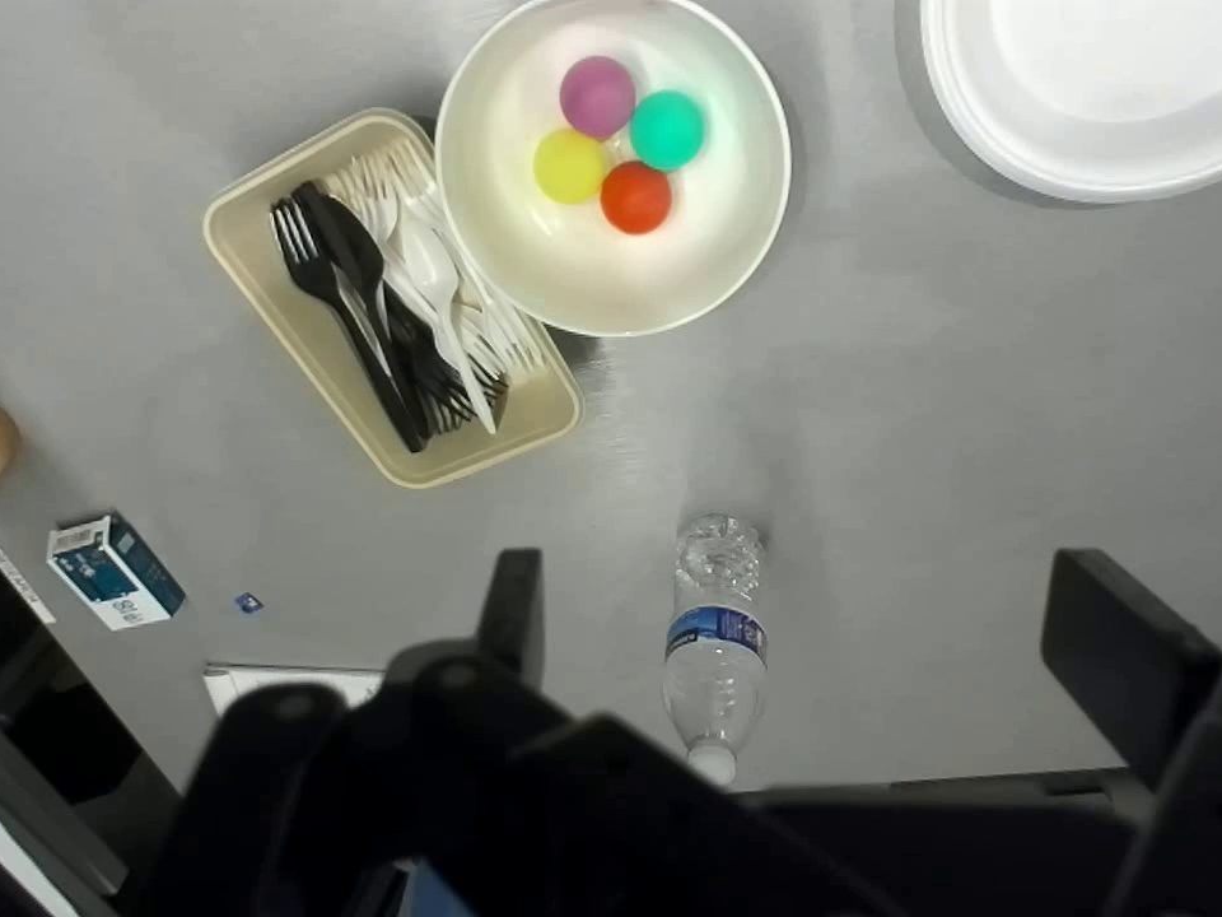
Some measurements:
In this picture, how far from the camera is the pink ball at pixel (x=596, y=97)?
Answer: roughly 0.471 m
What would you say the width of the pink ball at pixel (x=596, y=97) is?
Answer: roughly 0.039 m
Between the pink ball at pixel (x=596, y=97) and the bowl at pixel (x=670, y=283), how far is it?
Answer: roughly 0.106 m
